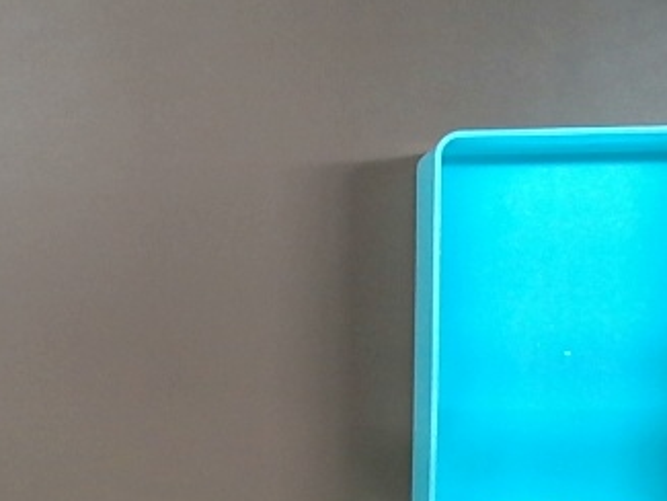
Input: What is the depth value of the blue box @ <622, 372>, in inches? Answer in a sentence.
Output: From the lens, the blue box @ <622, 372> is about 24.0 inches away.
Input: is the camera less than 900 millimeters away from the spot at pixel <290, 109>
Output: yes
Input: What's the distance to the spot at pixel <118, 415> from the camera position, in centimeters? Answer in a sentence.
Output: The spot at pixel <118, 415> lies at roughly 57.9 centimeters from the camera.
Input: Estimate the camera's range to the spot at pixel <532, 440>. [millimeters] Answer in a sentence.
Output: From the lens, the spot at pixel <532, 440> is about 608 millimeters away.
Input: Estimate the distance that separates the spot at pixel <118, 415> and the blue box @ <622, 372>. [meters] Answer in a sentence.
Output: The estimated distance from the blue box @ <622, 372> to the spot at pixel <118, 415> is 0.374 meters.
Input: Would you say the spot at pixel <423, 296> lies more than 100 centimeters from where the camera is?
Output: no
